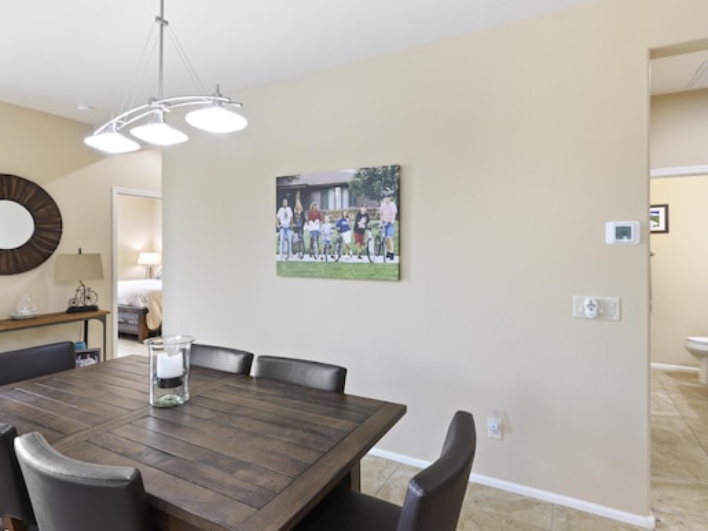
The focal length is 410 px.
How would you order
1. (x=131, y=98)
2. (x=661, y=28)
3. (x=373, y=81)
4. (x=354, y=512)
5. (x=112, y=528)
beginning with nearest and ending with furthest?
(x=112, y=528) → (x=354, y=512) → (x=661, y=28) → (x=373, y=81) → (x=131, y=98)

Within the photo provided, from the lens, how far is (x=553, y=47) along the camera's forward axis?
226 cm

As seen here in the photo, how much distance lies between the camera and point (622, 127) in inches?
83.1

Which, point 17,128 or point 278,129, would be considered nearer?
point 278,129

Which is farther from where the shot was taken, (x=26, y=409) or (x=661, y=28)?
(x=661, y=28)

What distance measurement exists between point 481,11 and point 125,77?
257cm

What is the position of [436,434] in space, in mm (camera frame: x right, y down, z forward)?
(529, 1082, 2617)

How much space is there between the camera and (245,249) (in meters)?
3.26

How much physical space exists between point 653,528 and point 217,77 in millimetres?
3882

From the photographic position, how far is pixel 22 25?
2.39m

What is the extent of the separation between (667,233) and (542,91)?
11.4 feet

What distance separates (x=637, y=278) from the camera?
2.08 meters

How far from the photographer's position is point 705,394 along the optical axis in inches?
153

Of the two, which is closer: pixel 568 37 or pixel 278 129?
pixel 568 37

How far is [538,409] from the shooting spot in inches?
91.4

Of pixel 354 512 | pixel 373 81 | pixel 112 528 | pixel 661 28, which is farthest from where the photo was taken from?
pixel 373 81

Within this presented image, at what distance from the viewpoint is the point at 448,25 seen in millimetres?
2383

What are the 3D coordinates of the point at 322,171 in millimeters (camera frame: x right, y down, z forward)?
(-226, -671, 2930)

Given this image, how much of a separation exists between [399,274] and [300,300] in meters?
0.81

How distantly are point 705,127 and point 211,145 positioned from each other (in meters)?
3.97

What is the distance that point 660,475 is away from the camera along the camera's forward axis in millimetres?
2519

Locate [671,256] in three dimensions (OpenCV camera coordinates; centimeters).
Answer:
(357, -10, 462)

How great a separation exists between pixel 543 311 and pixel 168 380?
1.95 metres
